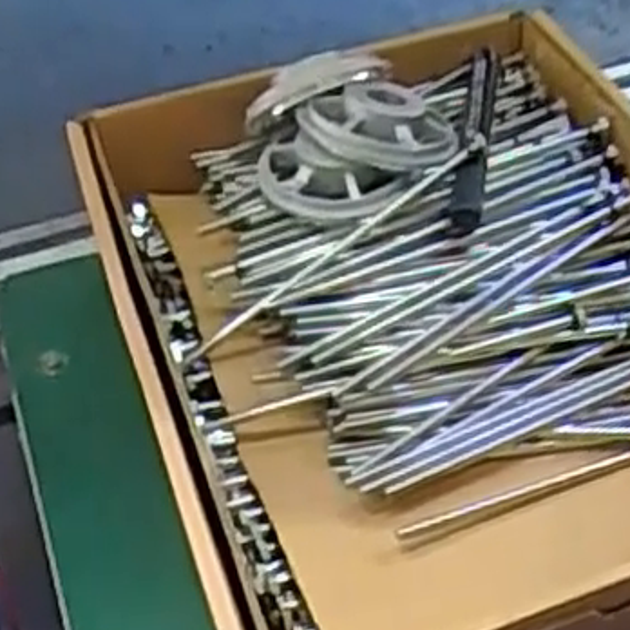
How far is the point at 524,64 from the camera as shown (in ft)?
2.152

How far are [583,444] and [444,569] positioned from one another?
9.4 centimetres

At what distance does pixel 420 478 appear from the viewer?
0.498m

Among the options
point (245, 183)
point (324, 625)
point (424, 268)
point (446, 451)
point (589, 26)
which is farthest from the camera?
point (589, 26)

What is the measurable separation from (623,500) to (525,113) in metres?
0.230

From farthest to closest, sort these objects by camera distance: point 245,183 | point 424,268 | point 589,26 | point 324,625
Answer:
point 589,26 > point 245,183 > point 424,268 > point 324,625

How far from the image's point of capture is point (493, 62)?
638 mm

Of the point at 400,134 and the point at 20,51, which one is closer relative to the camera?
the point at 400,134

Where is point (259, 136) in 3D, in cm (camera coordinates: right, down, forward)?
(-2.7, -9.1, 63.0)

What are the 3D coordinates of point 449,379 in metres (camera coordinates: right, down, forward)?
(0.061, 0.029, 0.534)

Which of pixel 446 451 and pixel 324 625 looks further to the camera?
pixel 446 451

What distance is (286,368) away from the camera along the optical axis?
0.536 metres

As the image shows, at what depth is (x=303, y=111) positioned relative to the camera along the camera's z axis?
0.592m

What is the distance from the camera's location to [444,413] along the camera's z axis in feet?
1.719

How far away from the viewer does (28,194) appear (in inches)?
29.67

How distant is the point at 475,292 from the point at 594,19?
0.401 m

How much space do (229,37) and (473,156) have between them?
366mm

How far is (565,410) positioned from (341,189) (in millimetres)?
149

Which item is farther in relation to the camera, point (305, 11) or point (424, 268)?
point (305, 11)

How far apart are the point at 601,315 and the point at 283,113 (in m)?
0.189

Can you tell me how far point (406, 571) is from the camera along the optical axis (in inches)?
18.40

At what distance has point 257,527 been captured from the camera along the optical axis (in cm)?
49.6

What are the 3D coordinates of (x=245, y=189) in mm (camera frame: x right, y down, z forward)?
(-34, -62, 612)
